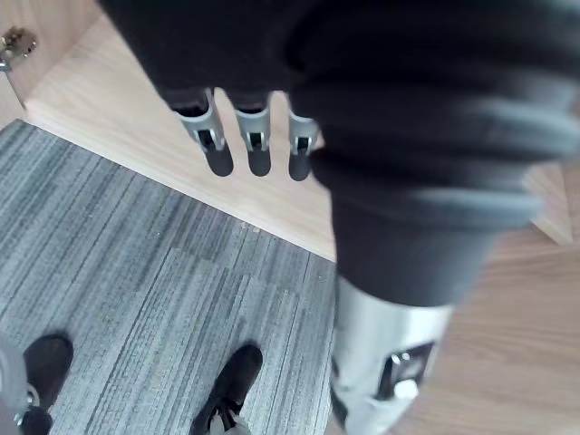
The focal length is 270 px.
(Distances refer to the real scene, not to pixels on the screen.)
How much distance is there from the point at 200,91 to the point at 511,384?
0.57 m

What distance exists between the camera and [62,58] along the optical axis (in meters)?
0.43

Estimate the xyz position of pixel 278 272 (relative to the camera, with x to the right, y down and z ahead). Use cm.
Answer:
(-4.0, 10.8, 62.1)

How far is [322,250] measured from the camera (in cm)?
67.5

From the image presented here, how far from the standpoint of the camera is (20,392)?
283 mm

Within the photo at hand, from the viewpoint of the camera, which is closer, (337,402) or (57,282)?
(337,402)

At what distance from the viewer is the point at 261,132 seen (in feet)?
0.53

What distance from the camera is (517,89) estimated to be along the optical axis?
0.03 meters

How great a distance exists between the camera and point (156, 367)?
1.555 ft

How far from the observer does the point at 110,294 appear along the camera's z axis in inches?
18.34

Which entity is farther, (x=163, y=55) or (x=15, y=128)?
(x=15, y=128)

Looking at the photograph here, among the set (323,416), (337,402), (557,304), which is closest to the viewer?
(337,402)

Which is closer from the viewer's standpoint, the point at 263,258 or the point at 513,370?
the point at 513,370

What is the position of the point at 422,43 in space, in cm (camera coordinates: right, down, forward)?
(2.1, -3.0, 4.4)

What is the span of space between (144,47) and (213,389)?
1.866ft

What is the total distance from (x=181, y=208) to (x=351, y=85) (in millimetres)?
568

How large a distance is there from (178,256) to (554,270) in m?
0.63

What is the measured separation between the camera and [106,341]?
1.480 ft

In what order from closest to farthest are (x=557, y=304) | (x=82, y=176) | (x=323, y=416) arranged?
(x=557, y=304)
(x=82, y=176)
(x=323, y=416)

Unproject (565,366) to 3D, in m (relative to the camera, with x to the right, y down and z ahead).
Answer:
(0.376, 0.197, 0.368)

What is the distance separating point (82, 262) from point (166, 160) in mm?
222

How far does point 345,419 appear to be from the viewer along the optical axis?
0.09m

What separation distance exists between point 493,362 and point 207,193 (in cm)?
58.5
